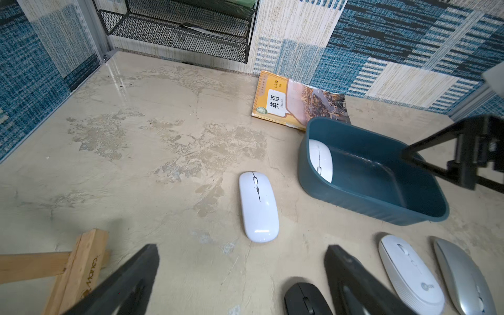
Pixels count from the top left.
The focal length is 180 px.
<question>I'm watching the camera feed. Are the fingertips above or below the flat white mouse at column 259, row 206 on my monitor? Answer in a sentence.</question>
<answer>In the image, the fingertips are below the flat white mouse at column 259, row 206.</answer>
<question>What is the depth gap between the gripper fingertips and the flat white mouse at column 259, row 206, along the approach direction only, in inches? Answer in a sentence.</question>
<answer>The remaining forward travel before the fingers are even with the flat white mouse at column 259, row 206 is 5.5 in.</answer>
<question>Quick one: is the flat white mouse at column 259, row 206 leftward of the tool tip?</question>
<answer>Nope.</answer>
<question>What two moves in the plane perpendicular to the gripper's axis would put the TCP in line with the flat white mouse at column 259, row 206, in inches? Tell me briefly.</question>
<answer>Shift 0.9 in to the right and 4.0 in down.</answer>
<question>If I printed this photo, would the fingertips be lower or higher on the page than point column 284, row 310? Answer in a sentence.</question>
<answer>In the photo, the fingertips appear higher than point column 284, row 310.</answer>
